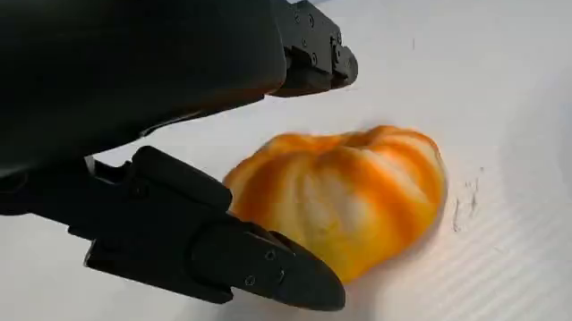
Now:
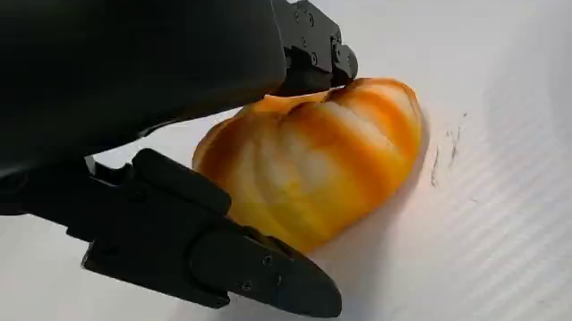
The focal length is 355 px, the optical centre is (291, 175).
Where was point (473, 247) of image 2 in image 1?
[498, 293]
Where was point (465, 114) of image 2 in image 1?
[481, 168]
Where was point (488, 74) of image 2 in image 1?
[500, 133]
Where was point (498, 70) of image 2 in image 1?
[509, 130]
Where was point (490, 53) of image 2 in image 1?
[501, 114]
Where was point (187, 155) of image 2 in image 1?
hidden
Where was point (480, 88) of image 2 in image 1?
[493, 145]
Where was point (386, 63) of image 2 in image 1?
[401, 111]
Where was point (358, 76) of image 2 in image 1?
[375, 121]
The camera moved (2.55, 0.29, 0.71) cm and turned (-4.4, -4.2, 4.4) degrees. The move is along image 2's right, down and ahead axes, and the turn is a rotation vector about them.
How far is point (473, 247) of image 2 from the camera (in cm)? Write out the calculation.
Match in image 1: (498, 293)
Lens distortion: small
Without the rotation = (498, 293) rotated by (4.4, 4.2, -4.4) degrees = (537, 251)
Parallax in x = 537 - 473 = 64 px
Pixels from centre = 537 - 291 = 246 px
Depth = (focal length * move right - pixels from centre * move ahead) / parallax = (355 * 2.55 - 246 * 0.71) / 64 = (905.25 - 174.66) / 64 = 730.59 / 64 = 11.4 cm
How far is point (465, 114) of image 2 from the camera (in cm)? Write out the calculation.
Match in image 1: (481, 168)
Lens distortion: small
Without the rotation = (481, 168) rotated by (4.4, 4.2, -4.4) degrees = (515, 123)
Parallax in x = 515 - 465 = 50 px
Pixels from centre = 515 - 291 = 224 px
Depth = (focal length * move right - pixels from centre * move ahead) / parallax = (355 * 2.55 - 224 * 0.71) / 50 = (905.25 - 159.04) / 50 = 746.21 / 50 = 14.9 cm
